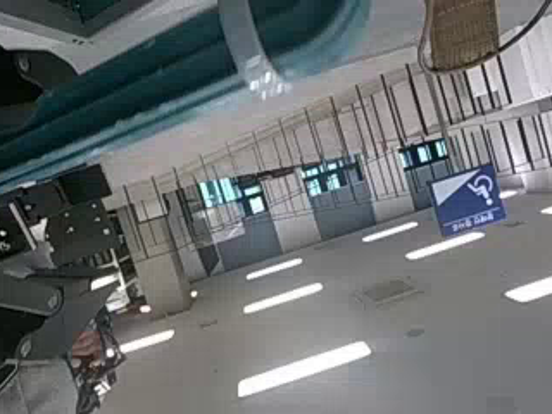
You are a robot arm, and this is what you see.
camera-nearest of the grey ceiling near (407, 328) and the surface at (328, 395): The surface at (328, 395).
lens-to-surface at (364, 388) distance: 2.87 m.
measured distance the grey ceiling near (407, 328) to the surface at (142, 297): 4.96 m.
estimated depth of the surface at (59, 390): 1.00 m.
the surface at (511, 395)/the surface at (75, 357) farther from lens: The surface at (511, 395).
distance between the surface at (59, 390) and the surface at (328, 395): 2.41 m.
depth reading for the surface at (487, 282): 3.92 m.
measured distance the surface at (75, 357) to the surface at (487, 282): 4.04 m.
